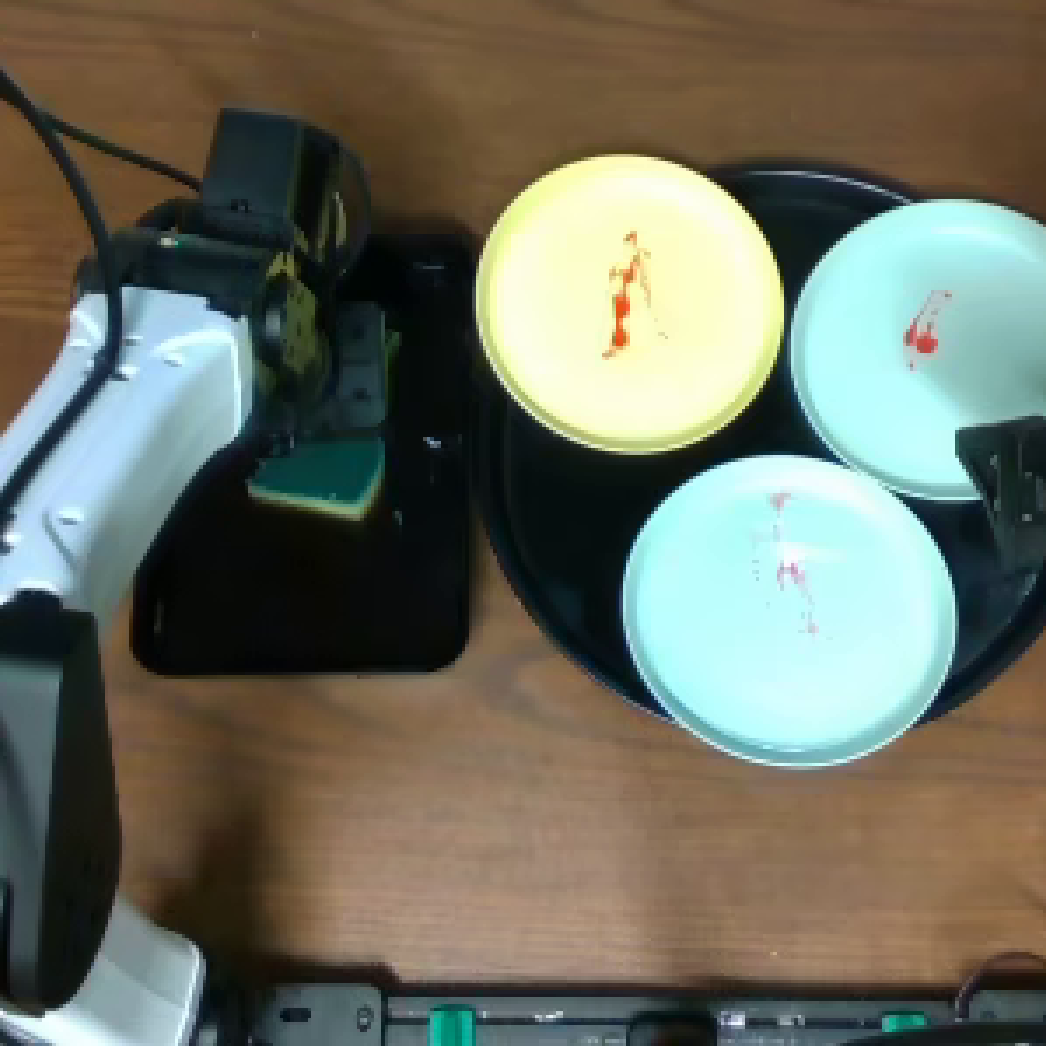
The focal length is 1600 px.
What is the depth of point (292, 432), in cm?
80.1
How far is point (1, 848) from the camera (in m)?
0.447
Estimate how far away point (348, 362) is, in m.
0.804
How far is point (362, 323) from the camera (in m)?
0.806
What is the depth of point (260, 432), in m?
0.802
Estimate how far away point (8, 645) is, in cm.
44.3
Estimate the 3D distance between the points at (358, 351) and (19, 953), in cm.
40.2
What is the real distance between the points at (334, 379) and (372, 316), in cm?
3.8
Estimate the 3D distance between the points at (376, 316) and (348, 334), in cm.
1.7
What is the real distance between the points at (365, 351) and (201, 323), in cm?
21.5
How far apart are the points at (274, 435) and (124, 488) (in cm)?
28.4
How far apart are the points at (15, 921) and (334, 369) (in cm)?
38.1
